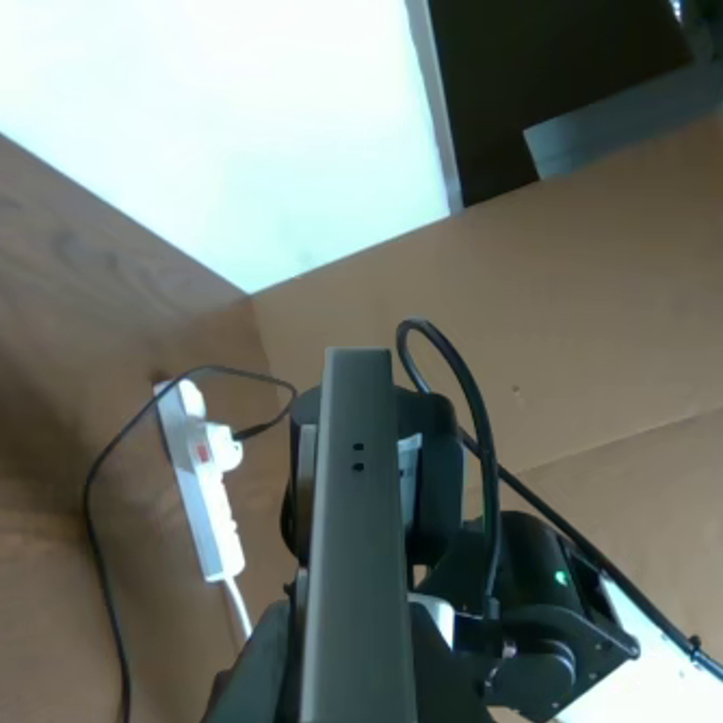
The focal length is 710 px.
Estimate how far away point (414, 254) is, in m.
1.089
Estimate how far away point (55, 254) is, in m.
0.626
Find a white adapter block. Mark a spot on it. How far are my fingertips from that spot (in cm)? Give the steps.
Where the fingertips would meet: at (363, 639), depth ≈ 9.5 cm
White adapter block: at (206, 453), depth ≈ 68.5 cm
Forward = object depth - fingertip depth = 68.5 - 9.5 = 59.0 cm
Right of the fingertips ≈ -15.8 cm
Down from the fingertips ≈ 2.8 cm
Distance = sqrt(forward^2 + right^2 + down^2) = sqrt(59.0^2 + (-15.8)^2 + 2.8^2) = 61.1 cm
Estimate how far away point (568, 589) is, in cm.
30.0
